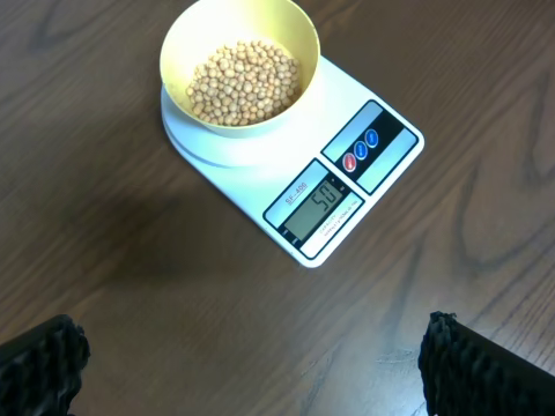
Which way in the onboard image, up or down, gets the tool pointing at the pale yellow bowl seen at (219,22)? up
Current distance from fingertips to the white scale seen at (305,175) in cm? 23.1
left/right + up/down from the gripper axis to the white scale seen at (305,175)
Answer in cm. 4.2 to the right, 4.1 down
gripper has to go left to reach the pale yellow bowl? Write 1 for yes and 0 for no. 1
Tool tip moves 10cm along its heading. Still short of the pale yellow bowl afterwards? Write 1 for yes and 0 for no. 1
